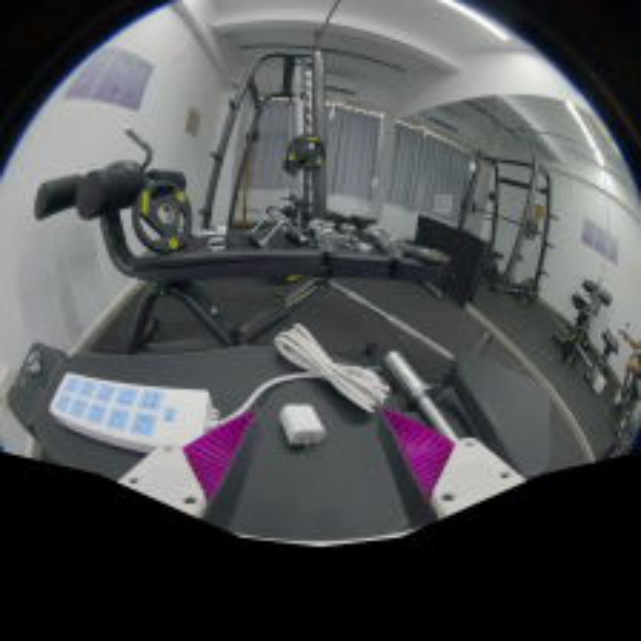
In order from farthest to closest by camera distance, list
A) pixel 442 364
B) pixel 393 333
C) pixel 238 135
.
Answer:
pixel 238 135 → pixel 393 333 → pixel 442 364

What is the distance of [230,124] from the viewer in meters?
1.475

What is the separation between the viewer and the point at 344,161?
148.45 inches

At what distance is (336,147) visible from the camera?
361.0 cm

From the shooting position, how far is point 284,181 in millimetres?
3780

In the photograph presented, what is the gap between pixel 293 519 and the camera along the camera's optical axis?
199 millimetres

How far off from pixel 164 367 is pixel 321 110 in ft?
7.132

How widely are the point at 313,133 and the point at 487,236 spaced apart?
14.340 ft

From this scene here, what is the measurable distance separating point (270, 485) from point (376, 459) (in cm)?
13.8

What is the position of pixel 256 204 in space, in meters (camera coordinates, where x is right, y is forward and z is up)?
(-1.122, 3.926, 1.994)

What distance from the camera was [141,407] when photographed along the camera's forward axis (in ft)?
0.827

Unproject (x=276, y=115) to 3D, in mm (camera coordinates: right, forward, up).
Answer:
(-749, 3079, 3411)

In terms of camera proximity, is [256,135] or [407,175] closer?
[256,135]

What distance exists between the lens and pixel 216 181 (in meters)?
1.771

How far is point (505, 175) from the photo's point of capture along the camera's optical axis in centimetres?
325.6

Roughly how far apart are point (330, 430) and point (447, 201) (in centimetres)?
285.1

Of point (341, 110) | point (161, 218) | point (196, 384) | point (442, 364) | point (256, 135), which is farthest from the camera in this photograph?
point (341, 110)

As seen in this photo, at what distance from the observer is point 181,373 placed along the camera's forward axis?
35.7 centimetres

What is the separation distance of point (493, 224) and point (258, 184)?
4.402m

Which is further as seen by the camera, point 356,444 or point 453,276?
point 453,276

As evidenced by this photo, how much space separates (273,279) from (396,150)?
12.141 feet

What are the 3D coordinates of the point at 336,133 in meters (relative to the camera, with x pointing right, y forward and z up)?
(0.268, 3.461, 3.252)
